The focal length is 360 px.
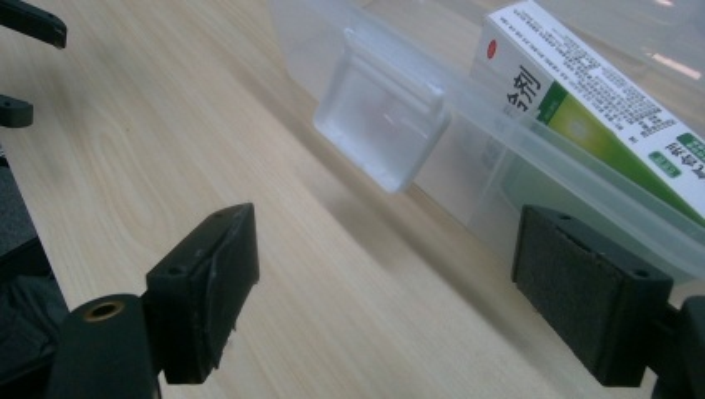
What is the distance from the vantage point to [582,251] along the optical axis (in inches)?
2.92

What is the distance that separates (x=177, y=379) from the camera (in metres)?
0.069

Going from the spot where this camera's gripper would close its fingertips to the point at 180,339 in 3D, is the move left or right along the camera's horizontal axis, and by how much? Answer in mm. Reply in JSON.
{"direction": "left", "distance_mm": 41}

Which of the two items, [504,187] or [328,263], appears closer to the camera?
[504,187]

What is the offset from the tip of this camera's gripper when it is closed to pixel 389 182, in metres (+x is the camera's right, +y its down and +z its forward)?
(0.010, -0.015, 0.069)

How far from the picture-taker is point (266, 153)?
26.7cm

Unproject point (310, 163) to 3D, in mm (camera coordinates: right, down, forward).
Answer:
(-30, -26, 261)

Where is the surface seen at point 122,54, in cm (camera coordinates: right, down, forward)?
(-21.2, -13.4, 33.1)

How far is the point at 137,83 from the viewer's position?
12.25 inches

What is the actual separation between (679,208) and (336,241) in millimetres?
164

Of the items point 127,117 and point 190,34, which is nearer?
point 127,117

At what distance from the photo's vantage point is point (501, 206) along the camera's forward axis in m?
0.189

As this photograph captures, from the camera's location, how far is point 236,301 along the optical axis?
0.273 ft

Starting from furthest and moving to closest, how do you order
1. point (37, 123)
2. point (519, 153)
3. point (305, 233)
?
point (37, 123), point (305, 233), point (519, 153)

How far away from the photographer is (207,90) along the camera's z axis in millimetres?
303

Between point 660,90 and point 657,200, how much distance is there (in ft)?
0.682

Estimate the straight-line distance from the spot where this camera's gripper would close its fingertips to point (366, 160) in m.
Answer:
0.081

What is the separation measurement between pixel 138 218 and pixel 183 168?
1.81 inches

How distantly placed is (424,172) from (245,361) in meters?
0.153

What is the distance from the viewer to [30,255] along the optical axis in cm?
40.2

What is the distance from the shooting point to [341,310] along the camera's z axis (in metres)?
0.209

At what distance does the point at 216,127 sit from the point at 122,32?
0.559ft

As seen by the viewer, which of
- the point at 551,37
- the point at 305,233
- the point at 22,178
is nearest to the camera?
the point at 551,37

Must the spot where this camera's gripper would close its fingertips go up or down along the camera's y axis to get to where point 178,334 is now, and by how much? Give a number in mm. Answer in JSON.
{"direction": "down", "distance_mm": 18}

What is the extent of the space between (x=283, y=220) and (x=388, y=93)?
113 millimetres

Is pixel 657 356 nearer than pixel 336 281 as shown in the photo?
Yes

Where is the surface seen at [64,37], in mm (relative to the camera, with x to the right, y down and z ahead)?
(-225, -127, 281)
